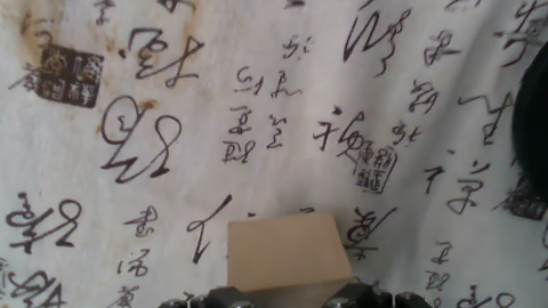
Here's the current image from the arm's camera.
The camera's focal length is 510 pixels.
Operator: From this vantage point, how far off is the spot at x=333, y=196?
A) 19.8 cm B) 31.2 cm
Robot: B
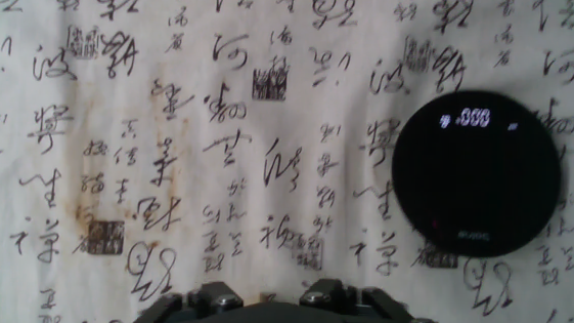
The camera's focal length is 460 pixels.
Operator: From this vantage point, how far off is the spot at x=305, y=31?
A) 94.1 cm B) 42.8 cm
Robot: B
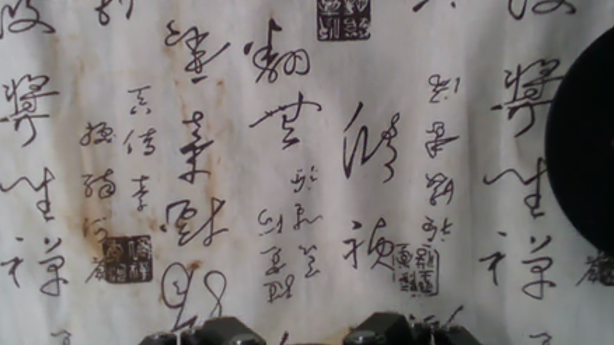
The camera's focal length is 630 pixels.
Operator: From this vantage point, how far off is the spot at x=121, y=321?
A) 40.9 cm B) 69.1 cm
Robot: A
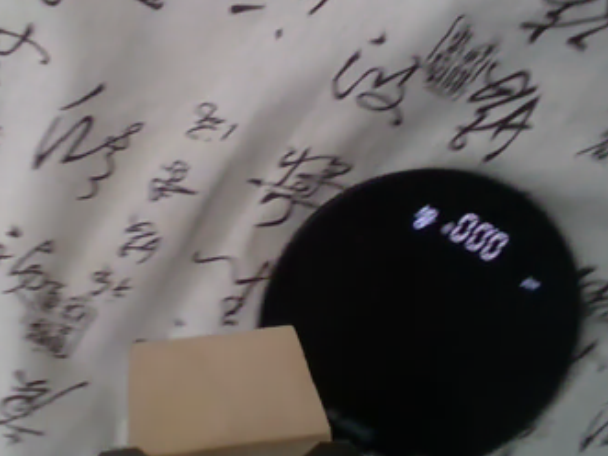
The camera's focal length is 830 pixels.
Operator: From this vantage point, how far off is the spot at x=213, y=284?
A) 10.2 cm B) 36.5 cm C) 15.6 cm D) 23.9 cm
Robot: B
